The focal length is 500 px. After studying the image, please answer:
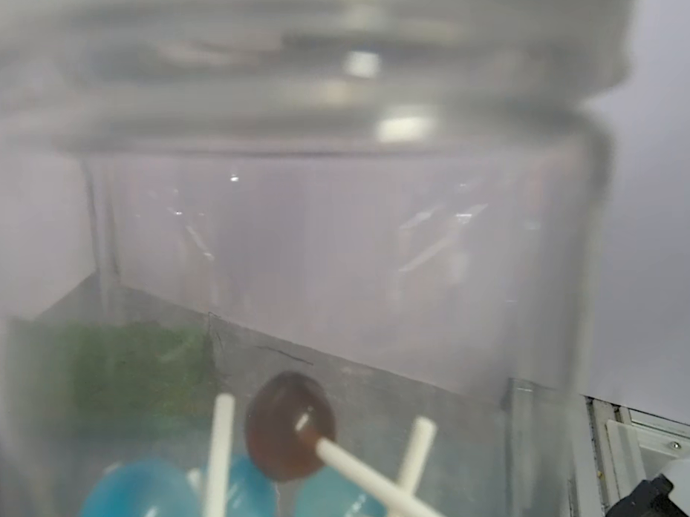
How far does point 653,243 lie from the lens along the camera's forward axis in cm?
62.5

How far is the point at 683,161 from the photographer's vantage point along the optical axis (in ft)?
1.946

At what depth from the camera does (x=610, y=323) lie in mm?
663

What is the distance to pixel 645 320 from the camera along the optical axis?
2.148ft

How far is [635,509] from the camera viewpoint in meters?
0.340

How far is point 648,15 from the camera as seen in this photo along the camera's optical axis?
21.93 inches

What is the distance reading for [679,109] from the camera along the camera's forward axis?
579mm

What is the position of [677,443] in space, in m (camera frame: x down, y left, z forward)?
(0.210, -0.386, 0.649)

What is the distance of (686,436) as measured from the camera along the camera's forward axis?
2.174 feet

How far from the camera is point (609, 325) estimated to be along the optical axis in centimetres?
66.5
